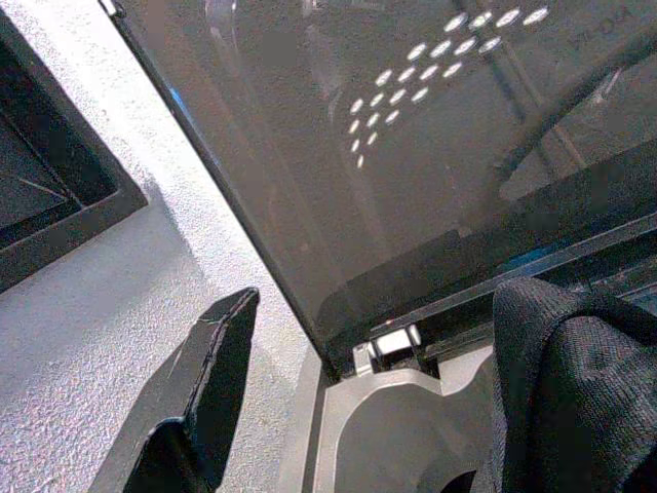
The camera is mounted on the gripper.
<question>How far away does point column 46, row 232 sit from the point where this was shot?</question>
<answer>30.6 cm</answer>
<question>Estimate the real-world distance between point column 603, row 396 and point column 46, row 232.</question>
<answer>35.2 cm</answer>
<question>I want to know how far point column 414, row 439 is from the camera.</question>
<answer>24.2 cm</answer>
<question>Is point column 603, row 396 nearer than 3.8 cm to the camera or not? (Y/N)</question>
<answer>N</answer>
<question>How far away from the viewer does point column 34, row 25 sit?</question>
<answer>37.1 cm</answer>
